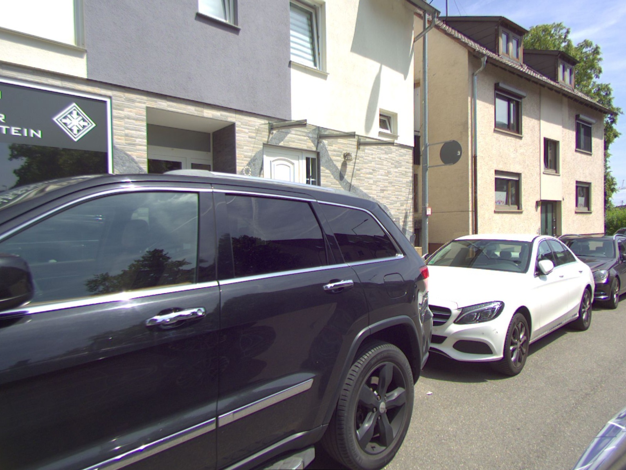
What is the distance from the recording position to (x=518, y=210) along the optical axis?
564 inches

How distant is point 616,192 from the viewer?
29.2m

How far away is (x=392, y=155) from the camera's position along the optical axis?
31.6ft

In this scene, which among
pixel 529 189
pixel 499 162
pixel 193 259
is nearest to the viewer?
pixel 193 259

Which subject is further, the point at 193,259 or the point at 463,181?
the point at 463,181

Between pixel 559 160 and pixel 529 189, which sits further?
pixel 559 160

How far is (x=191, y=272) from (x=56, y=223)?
80.6 inches

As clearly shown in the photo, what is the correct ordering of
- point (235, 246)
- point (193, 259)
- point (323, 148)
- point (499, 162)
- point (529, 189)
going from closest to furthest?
1. point (235, 246)
2. point (193, 259)
3. point (323, 148)
4. point (499, 162)
5. point (529, 189)

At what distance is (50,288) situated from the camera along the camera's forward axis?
2683 mm

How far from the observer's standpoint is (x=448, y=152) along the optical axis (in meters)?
9.77

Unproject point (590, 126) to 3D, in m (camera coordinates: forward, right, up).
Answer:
(18.87, 13.41, 5.04)

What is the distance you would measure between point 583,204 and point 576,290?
16.0 metres

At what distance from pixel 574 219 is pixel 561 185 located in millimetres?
1987

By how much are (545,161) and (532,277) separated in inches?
522

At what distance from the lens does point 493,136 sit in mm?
13213

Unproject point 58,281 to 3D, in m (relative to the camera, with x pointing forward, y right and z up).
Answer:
(2.65, -1.75, -0.31)

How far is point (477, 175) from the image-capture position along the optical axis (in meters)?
12.4

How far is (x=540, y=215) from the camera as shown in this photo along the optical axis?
15.5 meters

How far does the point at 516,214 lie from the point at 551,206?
3275 mm

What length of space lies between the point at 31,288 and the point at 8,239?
1519 mm

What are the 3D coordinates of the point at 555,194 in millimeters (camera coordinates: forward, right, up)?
(16224, 10067, 1598)

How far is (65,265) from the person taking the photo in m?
2.72

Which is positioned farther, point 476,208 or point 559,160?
point 559,160
